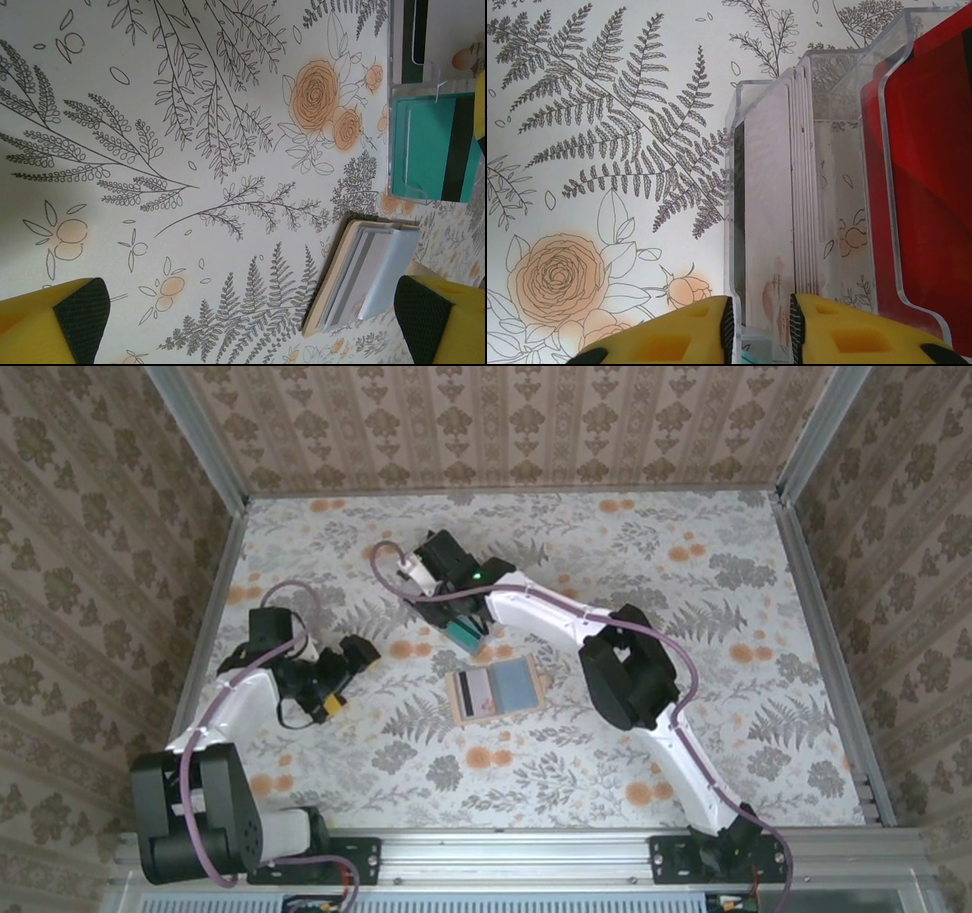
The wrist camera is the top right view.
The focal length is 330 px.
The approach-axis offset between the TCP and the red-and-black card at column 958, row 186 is 0.3 inches.
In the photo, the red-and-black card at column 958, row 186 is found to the right of the gripper.
